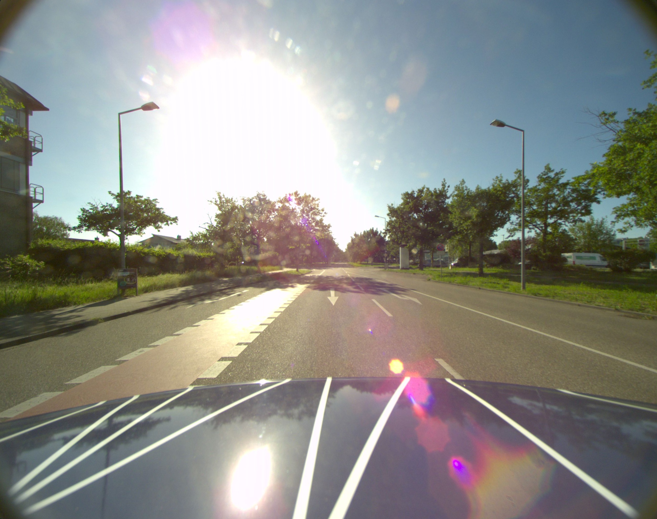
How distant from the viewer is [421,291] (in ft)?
43.1

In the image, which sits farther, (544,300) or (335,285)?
(335,285)

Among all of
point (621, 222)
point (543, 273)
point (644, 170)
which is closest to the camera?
point (644, 170)

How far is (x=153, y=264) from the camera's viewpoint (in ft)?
58.9

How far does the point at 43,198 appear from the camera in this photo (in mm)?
16489

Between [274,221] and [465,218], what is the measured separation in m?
25.9

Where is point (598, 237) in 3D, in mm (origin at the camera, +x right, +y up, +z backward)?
(53412, 4994, -45914)

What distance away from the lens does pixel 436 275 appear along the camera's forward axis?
23.5m

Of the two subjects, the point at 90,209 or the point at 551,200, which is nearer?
the point at 90,209

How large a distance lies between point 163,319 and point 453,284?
16485 millimetres

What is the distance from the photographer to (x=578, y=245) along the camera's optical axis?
4694cm

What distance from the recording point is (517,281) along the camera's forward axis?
15.4m

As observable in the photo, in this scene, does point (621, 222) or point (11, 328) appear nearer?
point (11, 328)

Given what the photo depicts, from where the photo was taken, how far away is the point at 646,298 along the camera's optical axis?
28.8 feet

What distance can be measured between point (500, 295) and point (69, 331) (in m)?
16.5

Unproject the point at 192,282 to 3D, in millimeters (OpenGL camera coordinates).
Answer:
(-9446, -1407, -15804)

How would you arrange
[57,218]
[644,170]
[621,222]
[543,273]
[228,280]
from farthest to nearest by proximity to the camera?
[57,218], [543,273], [228,280], [621,222], [644,170]

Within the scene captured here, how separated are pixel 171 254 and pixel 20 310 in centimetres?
1326

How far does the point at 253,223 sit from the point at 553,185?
38399 mm

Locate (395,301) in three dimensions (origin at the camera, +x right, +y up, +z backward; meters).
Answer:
(2.76, -1.67, -9.72)

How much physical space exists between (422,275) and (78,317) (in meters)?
25.8

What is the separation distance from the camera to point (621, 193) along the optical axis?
736cm

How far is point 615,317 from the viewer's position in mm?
7380
